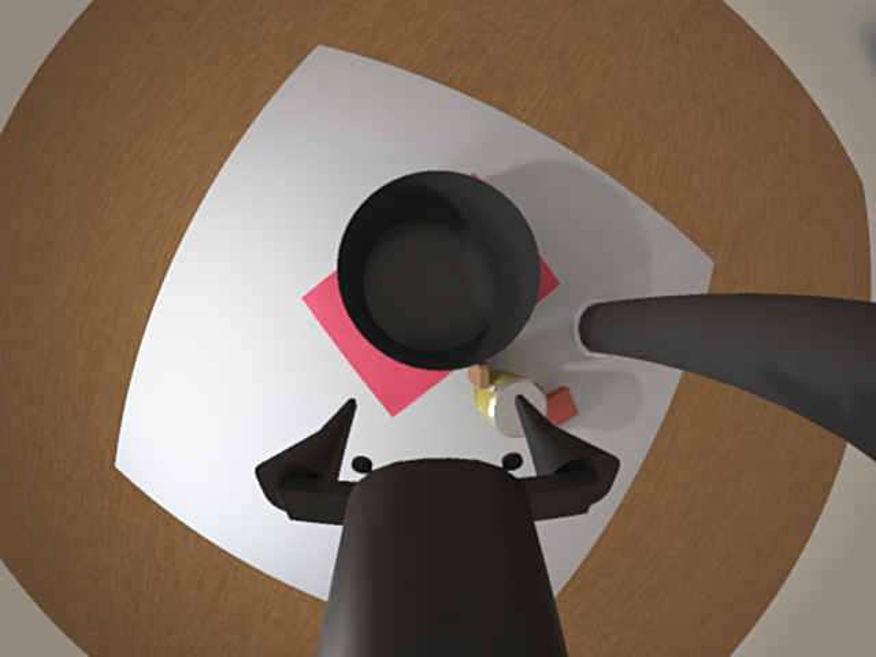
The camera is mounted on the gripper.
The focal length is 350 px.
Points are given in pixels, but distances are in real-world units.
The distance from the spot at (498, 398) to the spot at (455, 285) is 0.183 metres.
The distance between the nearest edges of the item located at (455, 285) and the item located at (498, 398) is 0.037 metres.
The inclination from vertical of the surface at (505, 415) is 90 degrees.
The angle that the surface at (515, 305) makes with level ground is 83 degrees.
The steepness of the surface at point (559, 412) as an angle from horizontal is 0 degrees.
